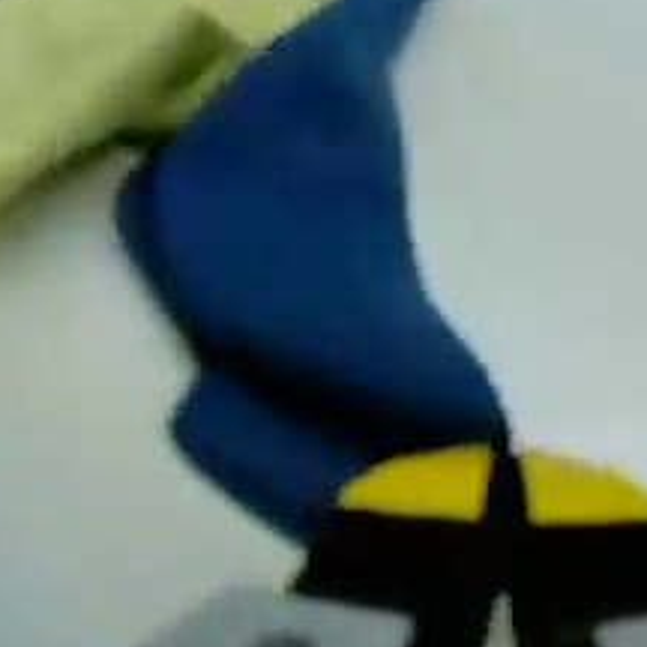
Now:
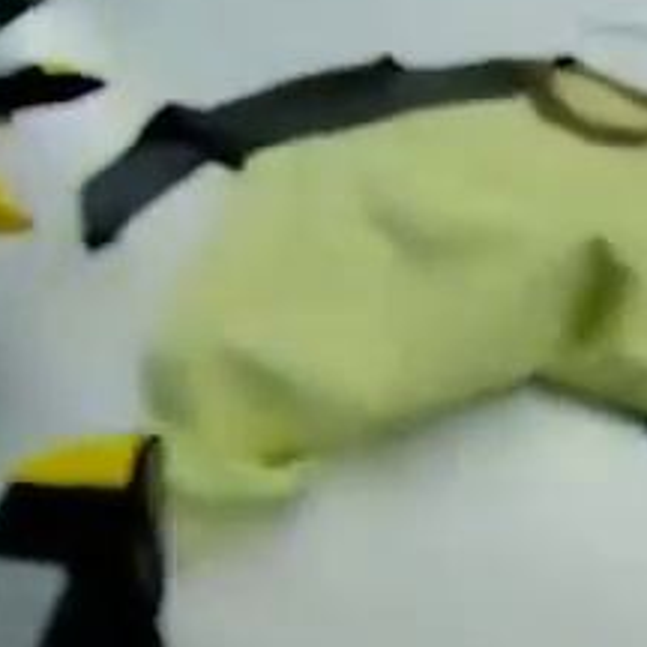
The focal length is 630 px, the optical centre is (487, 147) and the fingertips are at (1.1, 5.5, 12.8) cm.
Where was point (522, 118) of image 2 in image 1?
out of view
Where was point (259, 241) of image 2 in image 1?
out of view
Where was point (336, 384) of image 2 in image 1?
out of view
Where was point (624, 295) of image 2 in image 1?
[210, 64]
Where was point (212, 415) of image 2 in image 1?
out of view
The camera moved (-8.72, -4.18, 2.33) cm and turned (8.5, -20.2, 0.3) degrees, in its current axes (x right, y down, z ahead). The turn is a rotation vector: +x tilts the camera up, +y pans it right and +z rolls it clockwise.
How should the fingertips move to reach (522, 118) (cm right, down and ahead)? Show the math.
In image 1: out of view, so can't triangulate
Estimated depth ~ 37.5 cm
Right of the camera = (x - centre x) * depth / focal length = (522 - 487) * 37.5 / 630 = 2.1 cm
Down from the camera = (y - centre y) * depth / focal length = (118 - 147) * 37.5 / 630 = -1.7 cm
From the fingertips = (right, down, depth) - fingertips = (2.1, -1.7, 37.5) - (1.1, 5.5, 12.8) = (1.0, -7.2, 24.7) cm
Between the fingers? no
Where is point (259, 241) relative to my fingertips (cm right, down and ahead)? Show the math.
In image 1: out of view, so can't triangulate
Estimated depth ~ 31.1 cm
Right of the camera ~ -11.9 cm
Down from the camera ~ 4.9 cm
From the fingertips = (right, down, depth) - fingertips = (-11.9, 4.9, 31.1) - (1.1, 5.5, 12.8) = (-13.0, -0.6, 18.3) cm
Between the fingers? no
